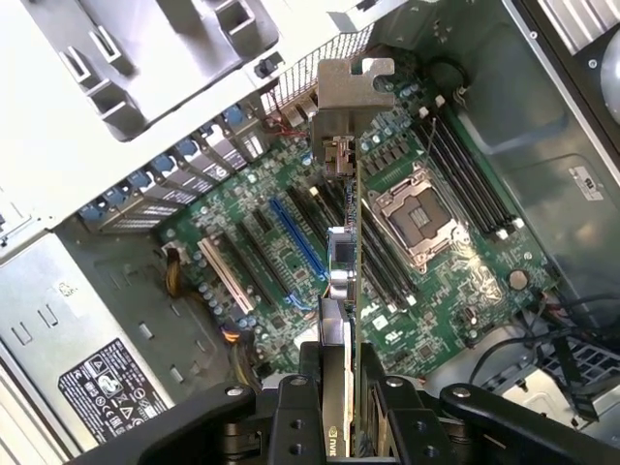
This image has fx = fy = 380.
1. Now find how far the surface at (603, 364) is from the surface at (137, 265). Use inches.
roughly 17.0 inches
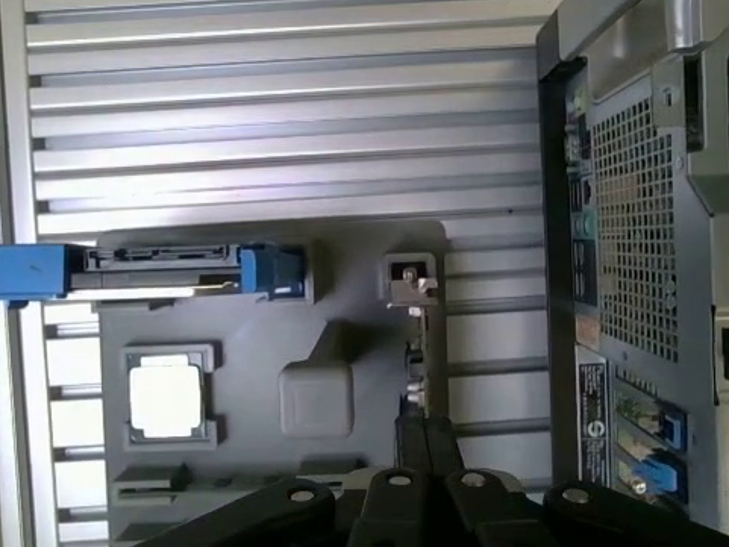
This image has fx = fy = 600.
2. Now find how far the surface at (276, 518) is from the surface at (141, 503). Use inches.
roughly 11.9 inches
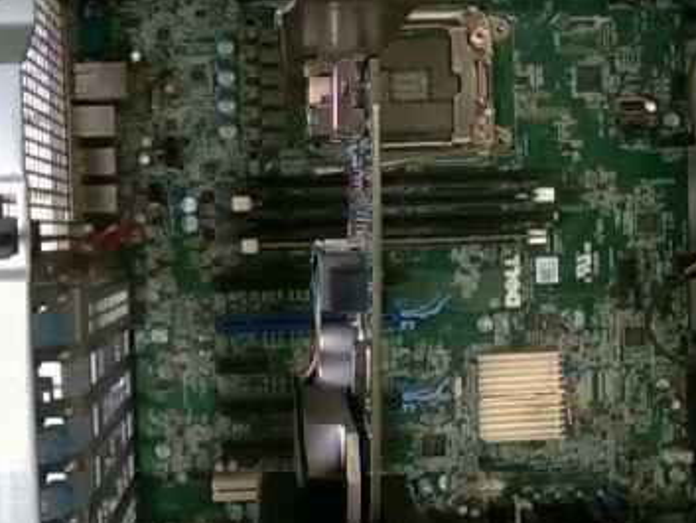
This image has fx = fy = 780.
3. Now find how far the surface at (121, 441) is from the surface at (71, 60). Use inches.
roughly 6.9 inches
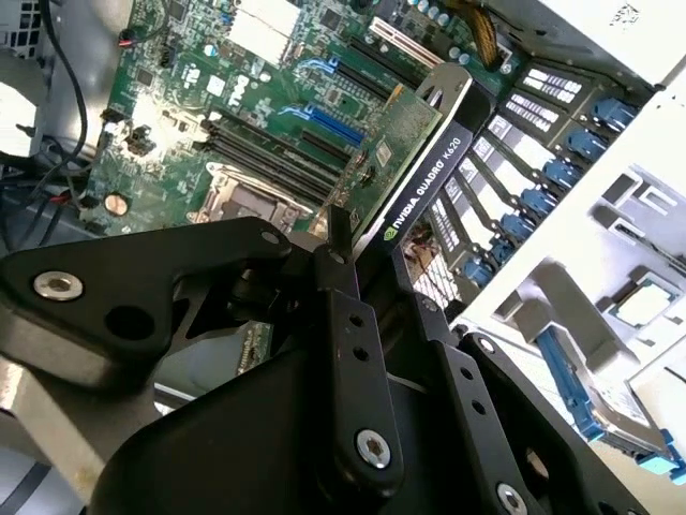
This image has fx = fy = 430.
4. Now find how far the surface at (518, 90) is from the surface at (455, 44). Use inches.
roughly 2.4 inches
